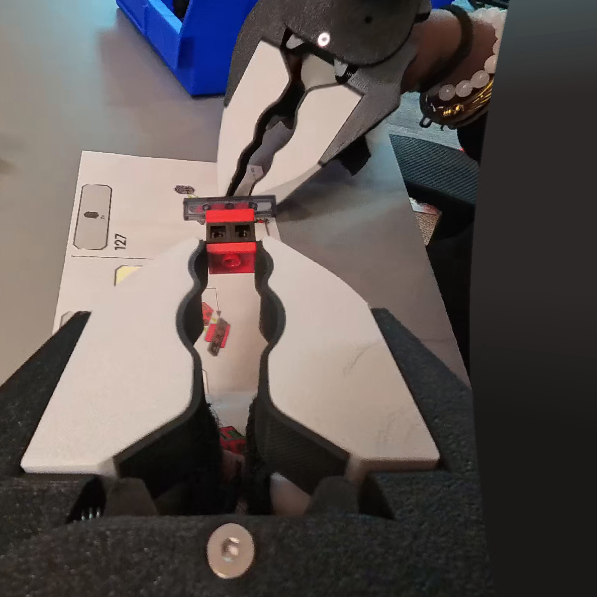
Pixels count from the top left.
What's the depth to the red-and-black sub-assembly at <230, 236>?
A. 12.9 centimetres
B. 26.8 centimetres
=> A. 12.9 centimetres
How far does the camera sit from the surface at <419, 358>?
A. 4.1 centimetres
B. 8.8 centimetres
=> B. 8.8 centimetres
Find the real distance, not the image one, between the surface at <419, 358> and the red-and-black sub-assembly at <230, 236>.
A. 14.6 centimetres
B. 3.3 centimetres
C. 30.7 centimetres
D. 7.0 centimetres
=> D. 7.0 centimetres
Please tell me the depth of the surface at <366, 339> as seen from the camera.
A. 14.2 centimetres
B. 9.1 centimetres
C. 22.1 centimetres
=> B. 9.1 centimetres
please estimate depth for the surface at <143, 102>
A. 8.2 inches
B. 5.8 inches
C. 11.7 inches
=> C. 11.7 inches
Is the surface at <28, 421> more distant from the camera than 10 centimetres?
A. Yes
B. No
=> B. No
